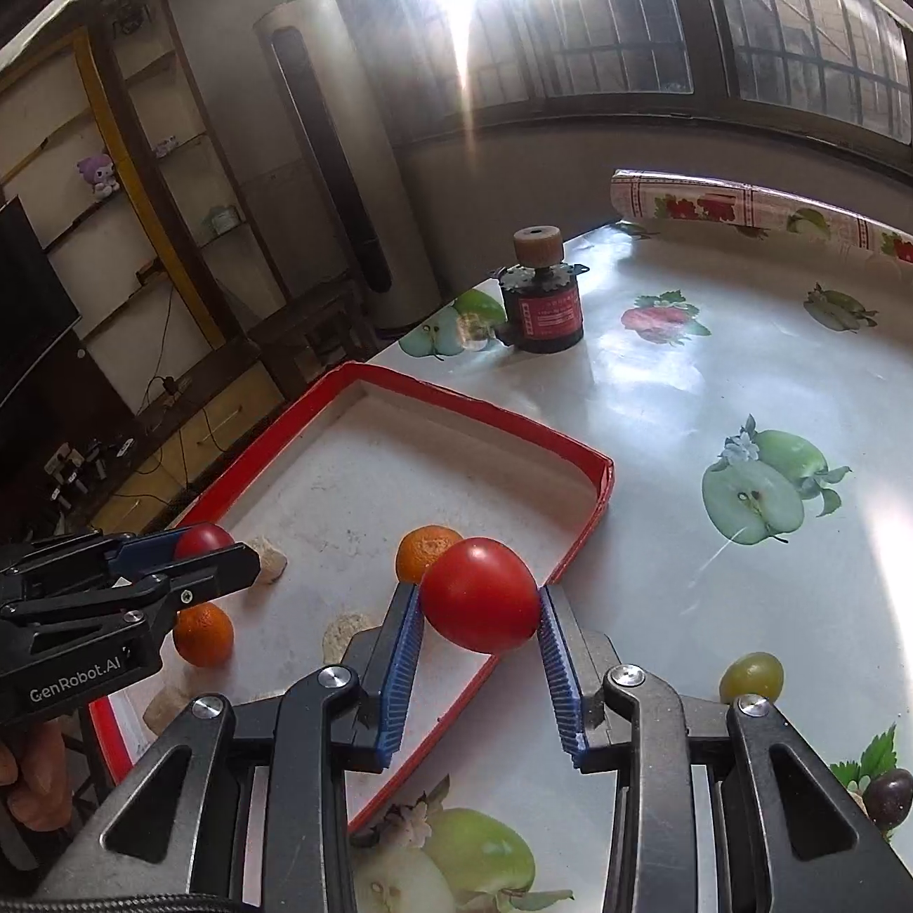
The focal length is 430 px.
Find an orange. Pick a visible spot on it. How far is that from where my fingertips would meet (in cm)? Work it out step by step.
Where the fingertips would meet: pixel (480, 602), depth ≈ 12.9 cm
Orange: pixel (424, 543), depth ≈ 18.7 cm
Forward = object depth − fingertip depth = 18.7 − 12.9 = 5.8 cm
Right of the fingertips ≈ -2.4 cm
Down from the fingertips ≈ -1.0 cm
Total distance = √(forward² + right² + down²) = √(5.8² + (-2.4)² + (-1.0)²) = 6.4 cm
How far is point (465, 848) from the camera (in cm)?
12.7
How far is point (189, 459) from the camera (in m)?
1.43
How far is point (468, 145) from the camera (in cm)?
133.1
